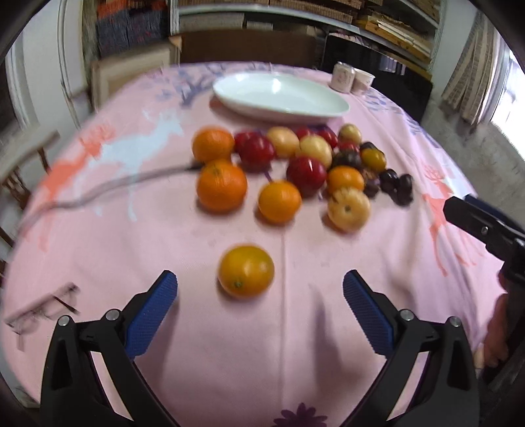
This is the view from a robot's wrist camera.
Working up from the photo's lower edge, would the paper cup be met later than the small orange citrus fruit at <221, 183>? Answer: yes
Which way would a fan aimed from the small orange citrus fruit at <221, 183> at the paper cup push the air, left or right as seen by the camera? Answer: right
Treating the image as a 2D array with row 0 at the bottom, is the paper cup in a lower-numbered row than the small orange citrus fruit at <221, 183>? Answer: no
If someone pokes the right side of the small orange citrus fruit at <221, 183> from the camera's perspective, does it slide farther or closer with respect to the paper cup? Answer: farther
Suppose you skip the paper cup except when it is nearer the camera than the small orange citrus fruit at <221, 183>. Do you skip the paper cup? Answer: yes
